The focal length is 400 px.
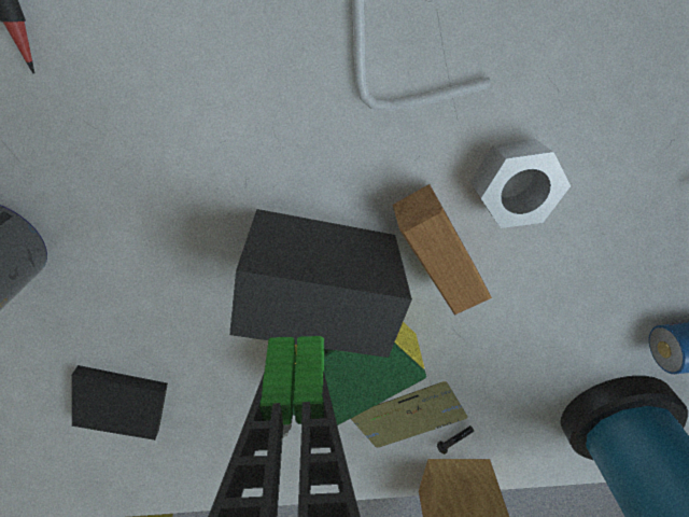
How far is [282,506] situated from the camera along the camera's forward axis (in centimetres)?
196.5

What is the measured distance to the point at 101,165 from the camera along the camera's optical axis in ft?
0.693

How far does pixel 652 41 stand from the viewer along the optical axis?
18.6 centimetres

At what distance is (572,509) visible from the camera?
2063mm

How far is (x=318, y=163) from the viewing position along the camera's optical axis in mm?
214

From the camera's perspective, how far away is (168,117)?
19.9 cm

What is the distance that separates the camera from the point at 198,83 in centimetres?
19.1

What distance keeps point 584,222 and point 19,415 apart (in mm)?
433

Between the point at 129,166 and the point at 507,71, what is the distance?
195 millimetres

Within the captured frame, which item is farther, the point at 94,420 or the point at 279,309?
the point at 94,420

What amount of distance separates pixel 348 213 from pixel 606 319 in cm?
19.9

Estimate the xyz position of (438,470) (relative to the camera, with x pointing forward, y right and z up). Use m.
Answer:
(0.364, 0.085, -0.190)

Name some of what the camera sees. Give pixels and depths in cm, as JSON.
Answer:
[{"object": "tile", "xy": [116, 402], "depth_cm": 30.3}, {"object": "nut", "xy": [533, 196], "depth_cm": 21.6}, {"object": "block", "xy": [320, 284], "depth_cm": 18.3}, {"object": "card", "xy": [410, 415], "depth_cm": 33.4}, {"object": "bolt", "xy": [453, 439], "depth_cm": 34.6}]

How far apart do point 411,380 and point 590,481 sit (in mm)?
292

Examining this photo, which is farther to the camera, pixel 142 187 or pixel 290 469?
pixel 290 469

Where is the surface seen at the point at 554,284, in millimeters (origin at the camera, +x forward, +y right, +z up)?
(263, 137, -17)

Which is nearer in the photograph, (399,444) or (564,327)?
(564,327)

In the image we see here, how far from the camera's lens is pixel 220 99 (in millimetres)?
195
